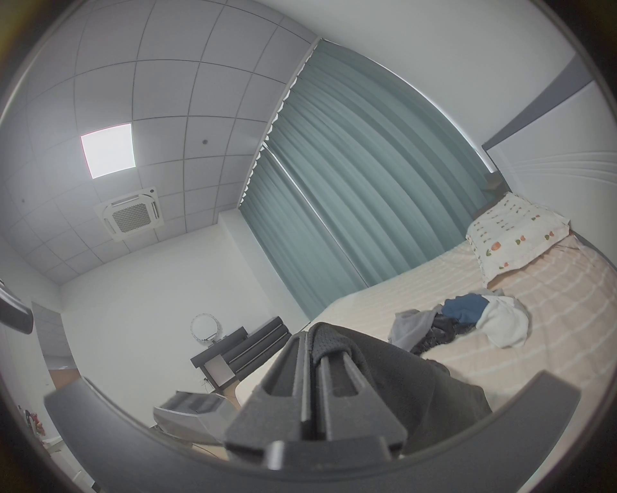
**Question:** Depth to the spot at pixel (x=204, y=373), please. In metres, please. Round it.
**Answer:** 2.0

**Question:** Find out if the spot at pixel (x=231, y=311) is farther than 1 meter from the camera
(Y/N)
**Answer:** Y.

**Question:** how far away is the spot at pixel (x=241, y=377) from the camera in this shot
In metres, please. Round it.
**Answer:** 2.1

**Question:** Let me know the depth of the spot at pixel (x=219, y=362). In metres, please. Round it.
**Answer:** 2.3

